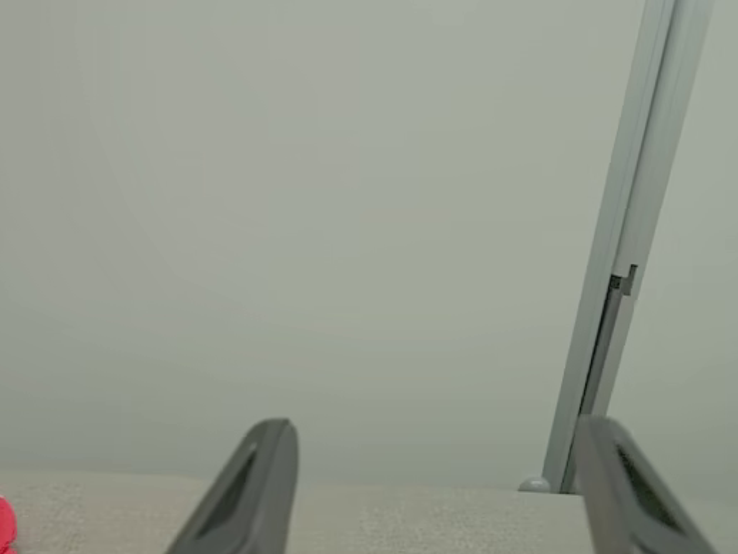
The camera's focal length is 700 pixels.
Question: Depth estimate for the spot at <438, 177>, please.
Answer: Close to 70.5 cm.

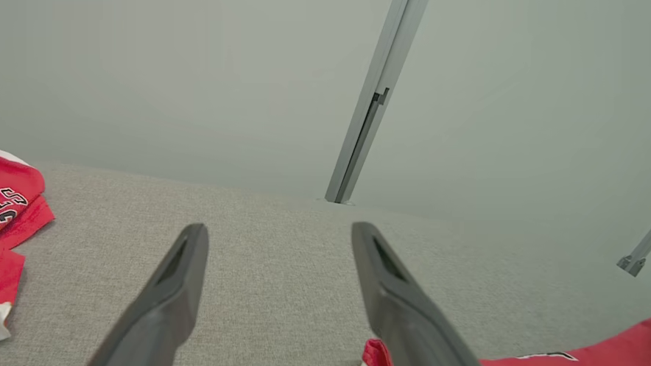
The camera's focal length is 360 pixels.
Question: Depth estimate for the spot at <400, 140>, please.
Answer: Close to 81.8 cm.

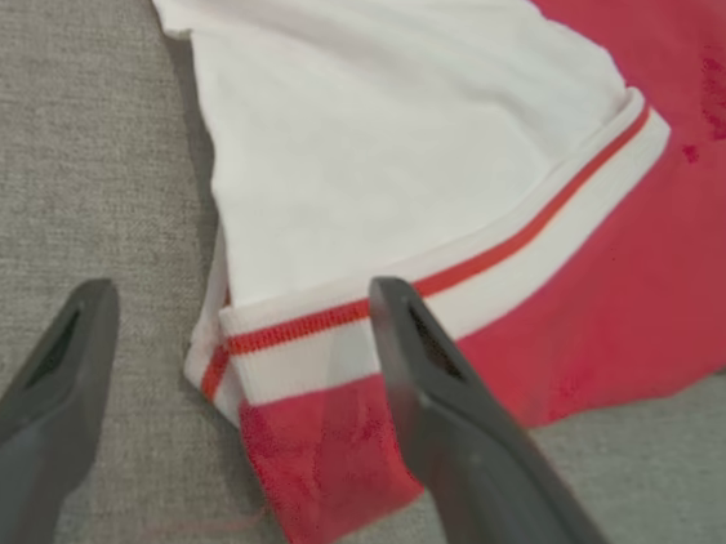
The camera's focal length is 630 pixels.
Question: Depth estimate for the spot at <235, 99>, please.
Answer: Close to 14.4 cm.

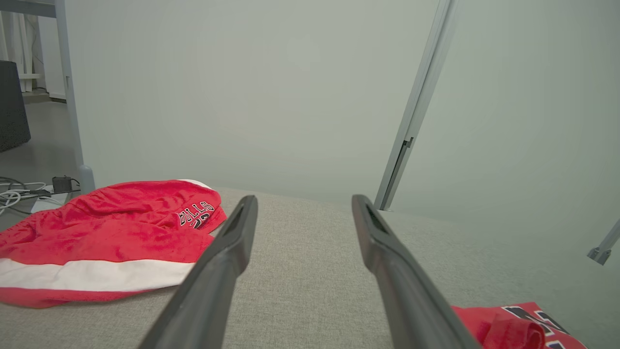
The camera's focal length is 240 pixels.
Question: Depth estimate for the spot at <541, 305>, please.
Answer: Close to 31.1 cm.

